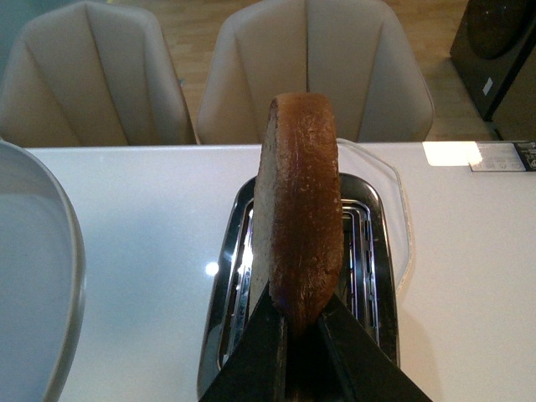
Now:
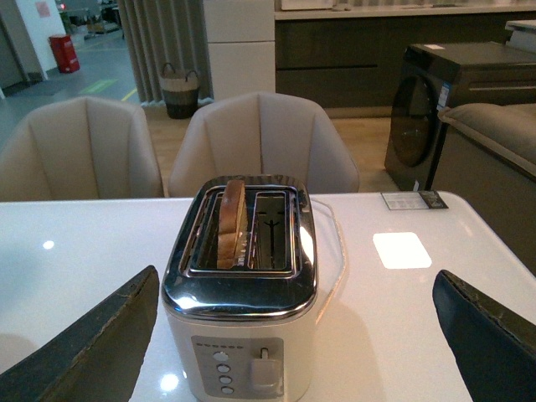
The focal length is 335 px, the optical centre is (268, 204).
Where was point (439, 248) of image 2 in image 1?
[533, 233]
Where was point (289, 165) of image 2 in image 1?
[342, 92]
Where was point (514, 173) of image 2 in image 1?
out of view
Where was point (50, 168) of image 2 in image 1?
[63, 97]
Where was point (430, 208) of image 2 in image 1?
[528, 171]
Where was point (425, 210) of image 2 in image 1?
[520, 174]
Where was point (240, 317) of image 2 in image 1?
out of view
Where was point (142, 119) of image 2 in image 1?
[157, 33]
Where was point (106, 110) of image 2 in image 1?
[112, 21]
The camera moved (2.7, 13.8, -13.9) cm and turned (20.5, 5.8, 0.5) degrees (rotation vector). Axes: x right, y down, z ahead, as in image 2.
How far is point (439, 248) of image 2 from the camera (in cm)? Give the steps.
In image 1: (533, 233)
Lens distortion: small
Without the rotation = (533, 233) rotated by (-20.5, -5.8, -0.5) degrees = (504, 354)
Shift in y = 354 - 248 = 106 px
Pixels from centre = 354 - 204 = 150 px
Depth = (focal length × move down - pixels from centre × move ahead) / shift = (335 × 13.8 - 150 × (-13.9)) / 106 = (4623 - (-2085)) / 106 = 6708 / 106 = 63.3 cm
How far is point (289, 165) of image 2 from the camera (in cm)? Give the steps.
In image 1: (342, 92)
Lens distortion: small
Without the rotation = (342, 92) rotated by (-20.5, -5.8, -0.5) degrees = (304, 216)
Shift in y = 216 - 165 = 51 px
Pixels from centre = 216 - 204 = 12 px
Depth = (focal length × move down - pixels from centre × move ahead) / shift = (335 × 13.8 - 12 × (-13.9)) / 51 = (4623 - (-166.8)) / 51 = 4789.8 / 51 = 93.9 cm
